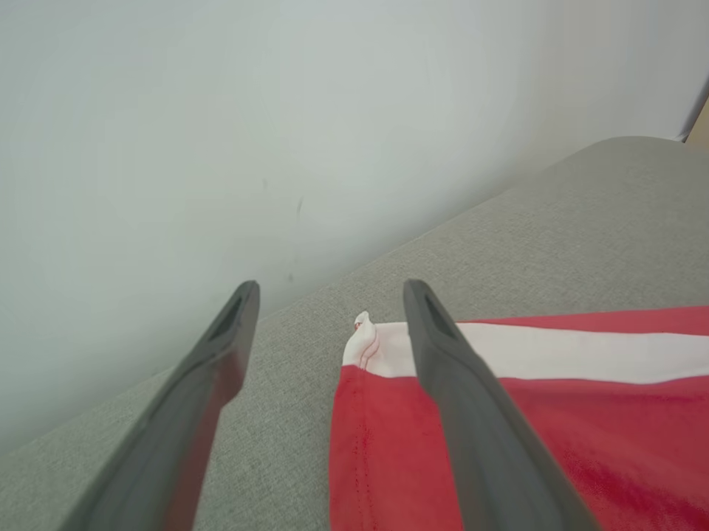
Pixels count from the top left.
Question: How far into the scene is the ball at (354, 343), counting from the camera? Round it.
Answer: Ball not visible

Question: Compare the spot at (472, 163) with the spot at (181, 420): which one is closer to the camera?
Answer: The spot at (181, 420)

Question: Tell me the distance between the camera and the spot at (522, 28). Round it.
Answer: 19 inches

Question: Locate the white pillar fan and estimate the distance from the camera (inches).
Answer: No white pillar fan in view

